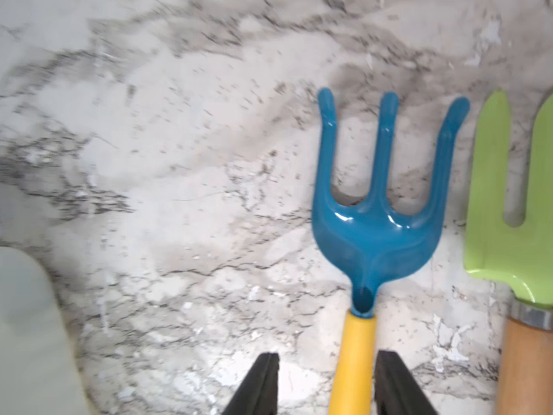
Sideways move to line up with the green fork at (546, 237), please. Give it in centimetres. 10.8 cm right
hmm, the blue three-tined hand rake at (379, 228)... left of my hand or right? right
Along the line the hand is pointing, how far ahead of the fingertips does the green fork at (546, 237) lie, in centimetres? 5.6 cm
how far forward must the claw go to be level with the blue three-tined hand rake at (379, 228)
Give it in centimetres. 7.2 cm
